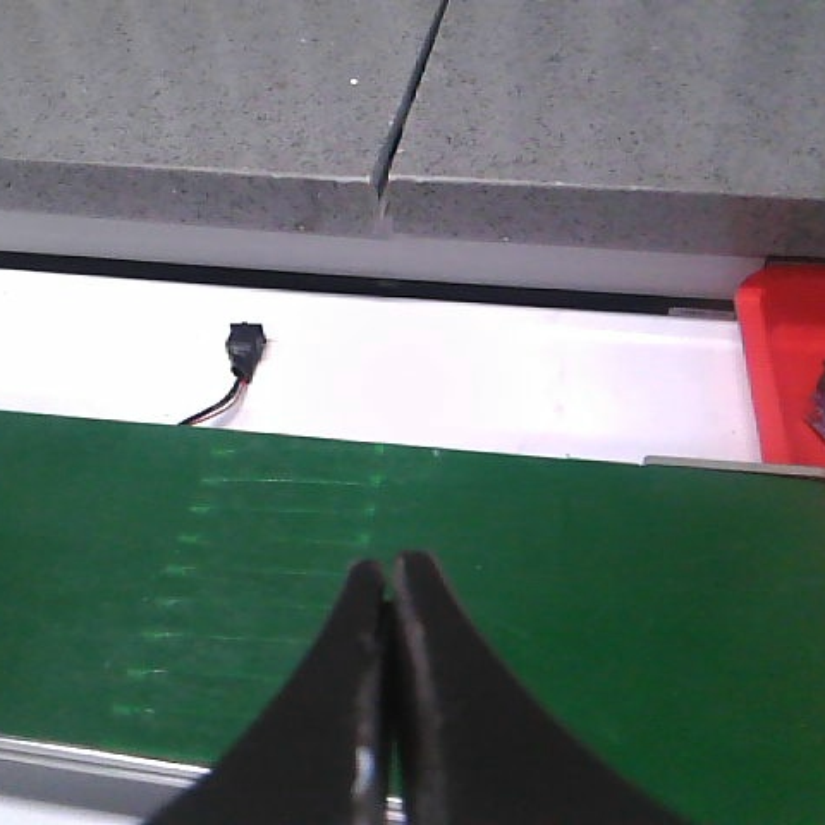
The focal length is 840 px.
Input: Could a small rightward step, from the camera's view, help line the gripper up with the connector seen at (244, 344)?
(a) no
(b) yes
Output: a
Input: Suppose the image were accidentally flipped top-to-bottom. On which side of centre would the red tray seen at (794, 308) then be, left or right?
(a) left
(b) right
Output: b
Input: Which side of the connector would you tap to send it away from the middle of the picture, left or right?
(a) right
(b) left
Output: a
